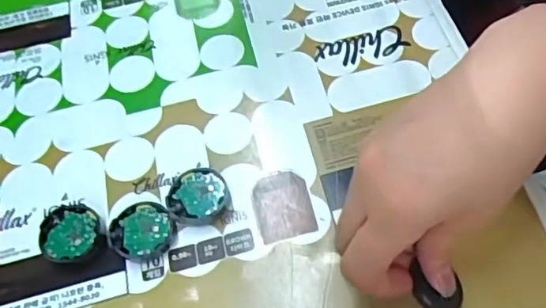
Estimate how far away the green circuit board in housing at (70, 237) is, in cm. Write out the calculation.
Edge pixels: (39, 232), (102, 232)
Real span ≈ 3.2 cm
Span in the image = 102 - 39 = 63 px
Focal length ≈ 530 px
Depth = focal length · real span / span in the image = 530 · 3.2 / 63 = 26.9 cm
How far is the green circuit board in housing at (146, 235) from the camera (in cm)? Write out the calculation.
Edge pixels: (108, 231), (176, 231)
Real span ≈ 3.5 cm
Span in the image = 176 - 108 = 68 px
Depth = focal length · real span / span in the image = 530 · 3.5 / 68 = 27.3 cm
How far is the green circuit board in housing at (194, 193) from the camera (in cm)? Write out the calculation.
Edge pixels: (165, 197), (230, 197)
Real span ≈ 3.4 cm
Span in the image = 230 - 165 = 65 px
Depth = focal length · real span / span in the image = 530 · 3.4 / 65 = 27.7 cm
